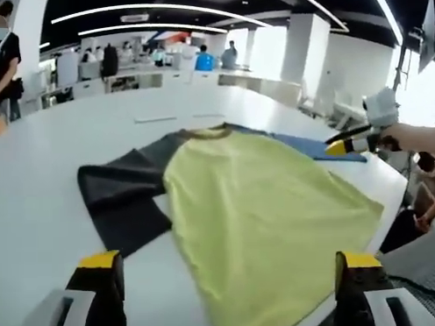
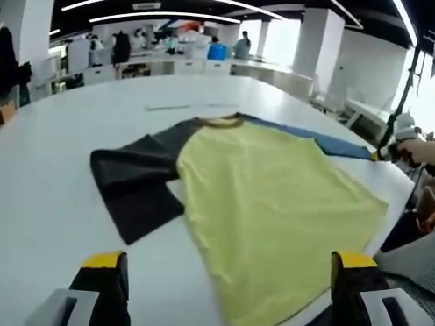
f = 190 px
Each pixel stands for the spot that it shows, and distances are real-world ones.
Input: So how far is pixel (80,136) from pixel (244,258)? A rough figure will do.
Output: 45 cm
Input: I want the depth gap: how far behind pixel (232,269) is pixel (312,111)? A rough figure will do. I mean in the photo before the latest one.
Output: 291 cm
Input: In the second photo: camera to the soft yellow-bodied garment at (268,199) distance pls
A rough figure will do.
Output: 26 cm
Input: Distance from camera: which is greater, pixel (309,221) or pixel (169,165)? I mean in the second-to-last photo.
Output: Pixel (169,165)
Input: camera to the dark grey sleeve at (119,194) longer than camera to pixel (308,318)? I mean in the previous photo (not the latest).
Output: Yes
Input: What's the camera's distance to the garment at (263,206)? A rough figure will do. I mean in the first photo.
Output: 26 cm
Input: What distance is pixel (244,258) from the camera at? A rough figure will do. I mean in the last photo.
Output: 18 cm
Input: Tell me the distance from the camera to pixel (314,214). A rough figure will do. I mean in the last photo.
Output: 24 cm
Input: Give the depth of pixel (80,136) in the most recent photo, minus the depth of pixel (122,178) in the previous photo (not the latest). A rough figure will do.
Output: 9 cm
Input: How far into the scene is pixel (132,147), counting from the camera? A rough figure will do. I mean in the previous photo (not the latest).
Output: 38 cm
